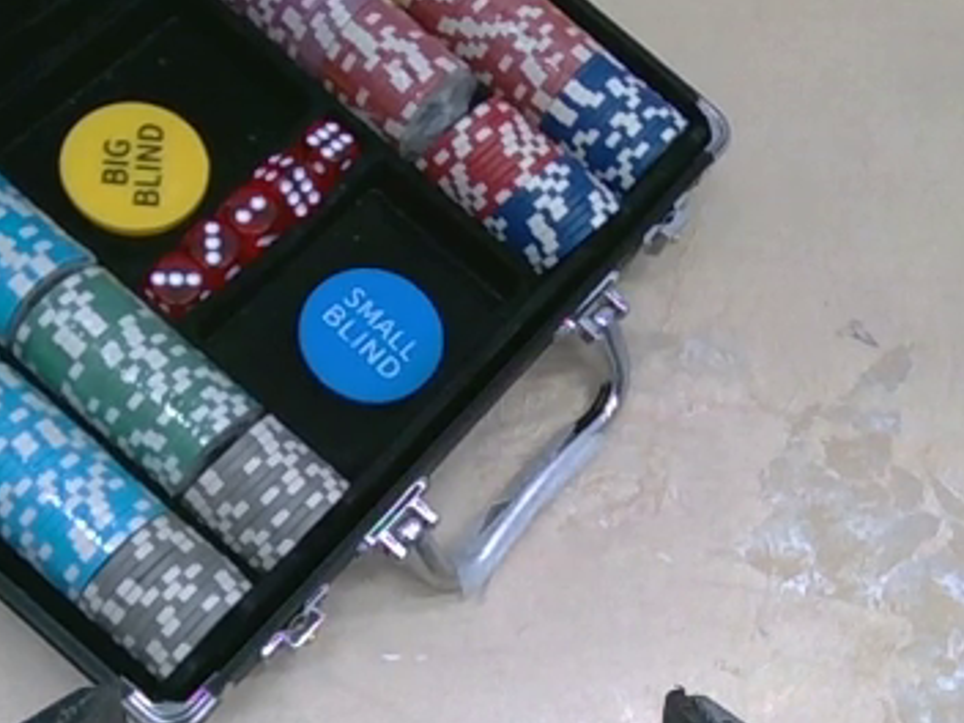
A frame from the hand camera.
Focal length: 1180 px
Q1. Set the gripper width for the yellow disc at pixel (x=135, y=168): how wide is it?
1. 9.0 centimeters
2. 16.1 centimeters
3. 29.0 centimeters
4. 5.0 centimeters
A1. 4.

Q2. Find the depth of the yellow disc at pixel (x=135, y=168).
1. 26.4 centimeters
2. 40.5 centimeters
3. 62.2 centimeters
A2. 2.

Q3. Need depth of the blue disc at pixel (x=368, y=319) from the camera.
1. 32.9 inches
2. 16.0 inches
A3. 2.

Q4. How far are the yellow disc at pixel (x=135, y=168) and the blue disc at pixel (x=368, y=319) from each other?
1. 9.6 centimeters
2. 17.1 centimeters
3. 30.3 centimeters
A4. 1.

